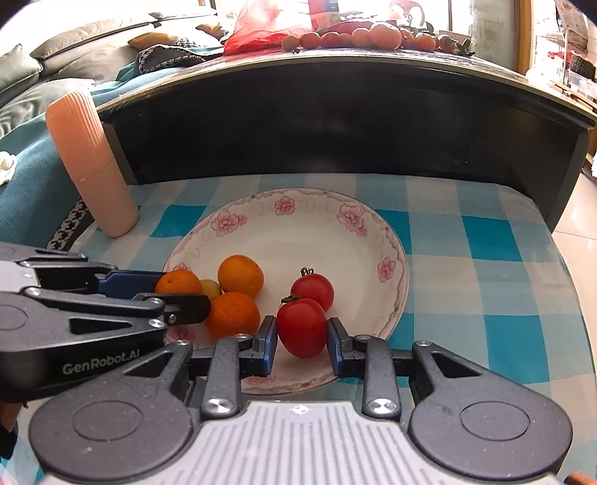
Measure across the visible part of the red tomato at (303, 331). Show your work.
True size: about 3.0 cm
Endpoints: (294, 301), (311, 357)
Size in pixels = sqrt((311 - 294)^2 + (357 - 301)^2) = 59 px
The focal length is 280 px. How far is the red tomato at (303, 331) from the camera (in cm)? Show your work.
Depth = focal length * true size / size in pixels = 280 * 3.0 / 59 = 14.2 cm
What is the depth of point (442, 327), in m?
0.174
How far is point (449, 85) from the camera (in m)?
0.191
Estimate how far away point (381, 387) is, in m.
0.064
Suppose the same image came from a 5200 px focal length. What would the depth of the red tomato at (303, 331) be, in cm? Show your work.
Depth = focal length * true size / size in pixels = 5200 * 3.0 / 59 = 264.4 cm
